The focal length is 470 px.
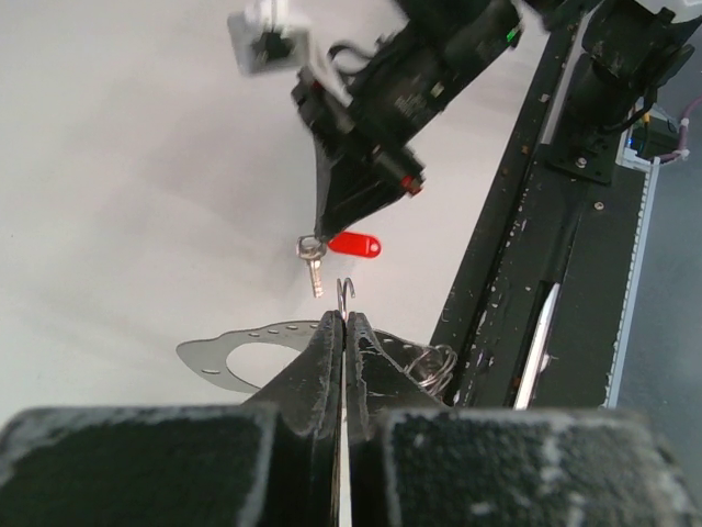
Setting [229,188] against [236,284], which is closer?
[236,284]

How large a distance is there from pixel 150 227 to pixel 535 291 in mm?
381

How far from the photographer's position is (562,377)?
40.8cm

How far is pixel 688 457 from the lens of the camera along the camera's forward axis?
0.379 m

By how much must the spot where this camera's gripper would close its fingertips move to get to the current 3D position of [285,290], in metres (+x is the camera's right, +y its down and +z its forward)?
(-0.059, 0.007, 0.293)

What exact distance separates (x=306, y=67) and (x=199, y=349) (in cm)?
25.3

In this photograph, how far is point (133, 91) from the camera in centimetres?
55.5

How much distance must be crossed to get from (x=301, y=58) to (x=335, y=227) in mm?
141

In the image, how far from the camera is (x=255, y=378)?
403 millimetres

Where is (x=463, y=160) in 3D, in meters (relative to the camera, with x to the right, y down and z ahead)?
(0.125, -0.114, 0.525)

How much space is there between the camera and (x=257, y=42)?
0.256 m

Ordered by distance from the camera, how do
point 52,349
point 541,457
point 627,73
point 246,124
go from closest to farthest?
point 541,457 → point 52,349 → point 627,73 → point 246,124

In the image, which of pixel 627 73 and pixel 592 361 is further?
pixel 627 73

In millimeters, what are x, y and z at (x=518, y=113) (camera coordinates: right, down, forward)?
(199, -179, 562)

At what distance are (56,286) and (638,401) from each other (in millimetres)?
531

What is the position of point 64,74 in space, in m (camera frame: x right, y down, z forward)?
(-0.348, -0.229, 0.565)

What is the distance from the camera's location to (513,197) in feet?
1.660

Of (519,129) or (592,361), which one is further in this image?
(519,129)

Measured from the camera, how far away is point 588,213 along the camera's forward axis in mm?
488

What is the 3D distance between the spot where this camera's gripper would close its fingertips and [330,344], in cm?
3.7

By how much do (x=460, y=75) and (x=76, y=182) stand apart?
0.409 m

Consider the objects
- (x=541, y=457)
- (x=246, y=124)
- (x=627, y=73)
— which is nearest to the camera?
(x=541, y=457)

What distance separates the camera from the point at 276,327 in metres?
0.424

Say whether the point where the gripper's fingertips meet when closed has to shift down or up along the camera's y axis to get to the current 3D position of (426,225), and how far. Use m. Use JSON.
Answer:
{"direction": "up", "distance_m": 0.057}

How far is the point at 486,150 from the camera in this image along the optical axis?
0.533 meters

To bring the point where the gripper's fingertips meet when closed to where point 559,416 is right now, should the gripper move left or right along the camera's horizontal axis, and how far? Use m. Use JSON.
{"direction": "right", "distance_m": 0.017}

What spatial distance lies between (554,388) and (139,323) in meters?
0.369
